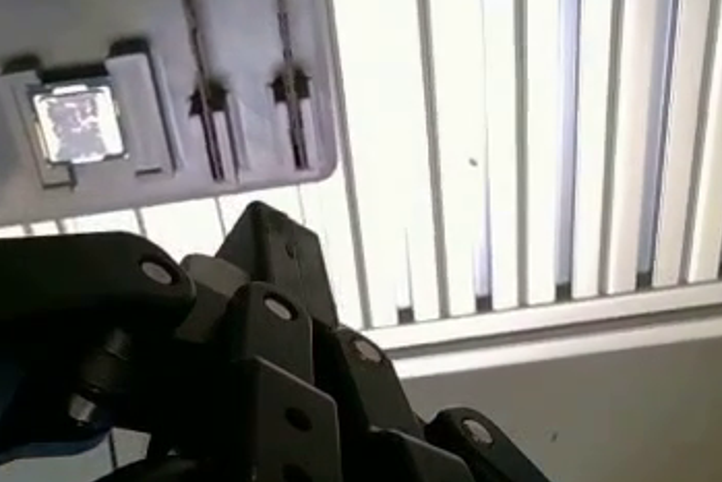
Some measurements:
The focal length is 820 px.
How wide is the square silver processor chip at (77, 123) from the gripper's point of view? 3.5 centimeters.
What is the depth value of the square silver processor chip at (77, 123)? 34.8 centimeters.
